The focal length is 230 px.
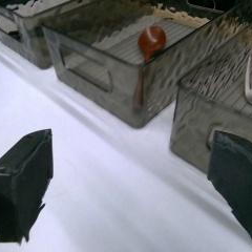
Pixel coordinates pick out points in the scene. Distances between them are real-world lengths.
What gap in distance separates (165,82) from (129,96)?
41mm

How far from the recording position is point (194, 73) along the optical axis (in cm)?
18.4

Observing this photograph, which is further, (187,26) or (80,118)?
(187,26)

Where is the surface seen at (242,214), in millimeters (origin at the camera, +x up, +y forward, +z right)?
(-30, 79, 39)

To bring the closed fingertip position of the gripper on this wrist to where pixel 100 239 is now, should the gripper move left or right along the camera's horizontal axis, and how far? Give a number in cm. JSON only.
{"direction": "left", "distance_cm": 1.9}

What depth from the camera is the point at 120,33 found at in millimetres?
375

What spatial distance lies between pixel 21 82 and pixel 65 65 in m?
0.08

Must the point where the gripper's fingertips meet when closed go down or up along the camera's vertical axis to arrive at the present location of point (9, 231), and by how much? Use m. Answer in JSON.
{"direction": "down", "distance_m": 0.025}

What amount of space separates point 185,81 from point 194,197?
0.09 metres

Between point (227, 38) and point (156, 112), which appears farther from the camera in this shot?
point (227, 38)

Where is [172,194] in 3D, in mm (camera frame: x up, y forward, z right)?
(-56, 189, 38)

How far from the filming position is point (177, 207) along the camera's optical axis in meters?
0.18

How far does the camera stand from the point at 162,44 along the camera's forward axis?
1.106ft

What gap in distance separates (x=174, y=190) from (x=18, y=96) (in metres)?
0.22

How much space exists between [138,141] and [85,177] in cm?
6.2

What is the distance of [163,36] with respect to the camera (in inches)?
13.50

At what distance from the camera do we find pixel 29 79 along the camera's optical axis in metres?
0.31

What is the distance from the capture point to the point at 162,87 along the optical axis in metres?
0.23

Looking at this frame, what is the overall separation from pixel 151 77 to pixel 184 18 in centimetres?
25.9

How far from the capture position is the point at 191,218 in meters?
0.17

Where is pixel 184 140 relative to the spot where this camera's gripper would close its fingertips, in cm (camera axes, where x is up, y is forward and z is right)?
(-0.5, 8.4, 4.9)

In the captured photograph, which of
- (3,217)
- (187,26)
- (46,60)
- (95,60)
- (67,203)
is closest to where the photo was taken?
(3,217)

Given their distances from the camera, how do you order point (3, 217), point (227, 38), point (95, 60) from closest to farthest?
point (3, 217) < point (95, 60) < point (227, 38)

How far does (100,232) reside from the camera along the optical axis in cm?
17.0

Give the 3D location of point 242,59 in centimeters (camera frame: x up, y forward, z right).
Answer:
(7.6, 27.1, 13.3)

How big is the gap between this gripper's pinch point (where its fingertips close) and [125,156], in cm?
10.7

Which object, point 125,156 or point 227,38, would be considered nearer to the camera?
point 125,156
